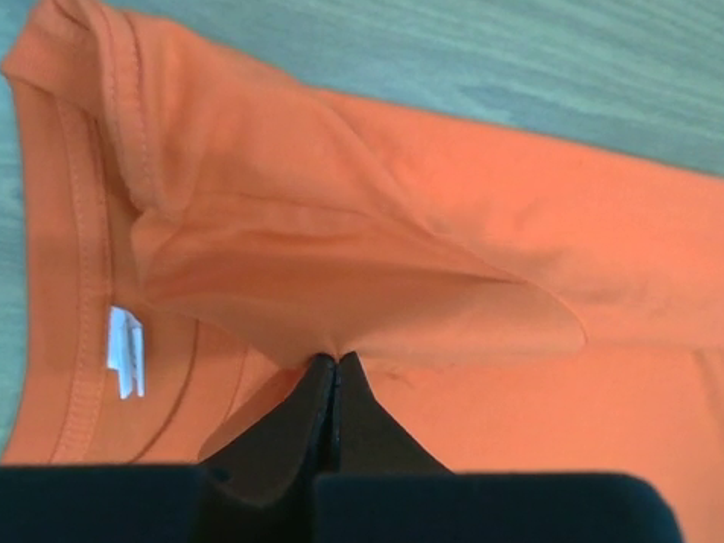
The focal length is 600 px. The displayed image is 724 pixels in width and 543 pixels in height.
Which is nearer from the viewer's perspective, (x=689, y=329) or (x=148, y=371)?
(x=148, y=371)

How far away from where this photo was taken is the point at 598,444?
346 mm

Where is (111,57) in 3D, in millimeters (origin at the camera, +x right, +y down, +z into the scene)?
(-79, -67, 187)

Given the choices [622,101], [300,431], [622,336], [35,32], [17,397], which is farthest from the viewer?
[622,336]

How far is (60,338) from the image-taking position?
22.2 centimetres

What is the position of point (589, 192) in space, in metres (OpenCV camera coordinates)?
(0.116, -0.040, 0.304)

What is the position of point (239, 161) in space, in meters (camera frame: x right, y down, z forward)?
(-0.045, -0.041, 0.222)

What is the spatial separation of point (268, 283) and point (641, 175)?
21.3 centimetres

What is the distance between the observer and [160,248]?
0.218 m

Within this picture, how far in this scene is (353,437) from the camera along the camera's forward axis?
8.9cm

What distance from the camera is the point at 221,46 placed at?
219 mm

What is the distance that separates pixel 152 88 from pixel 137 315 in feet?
0.283

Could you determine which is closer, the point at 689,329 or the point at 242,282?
the point at 242,282

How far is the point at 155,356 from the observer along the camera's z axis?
23.6 cm

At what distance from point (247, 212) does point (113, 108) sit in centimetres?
5.9

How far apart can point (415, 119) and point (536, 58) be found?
0.224 feet

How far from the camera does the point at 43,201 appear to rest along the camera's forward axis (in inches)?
8.33

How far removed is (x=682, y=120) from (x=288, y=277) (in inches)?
9.31

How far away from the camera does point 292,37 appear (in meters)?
0.234

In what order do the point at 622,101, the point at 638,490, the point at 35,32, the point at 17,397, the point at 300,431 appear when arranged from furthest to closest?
the point at 622,101 → the point at 17,397 → the point at 35,32 → the point at 300,431 → the point at 638,490

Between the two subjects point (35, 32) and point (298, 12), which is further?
point (298, 12)

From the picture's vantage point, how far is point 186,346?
241 mm

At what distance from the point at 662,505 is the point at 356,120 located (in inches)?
8.98
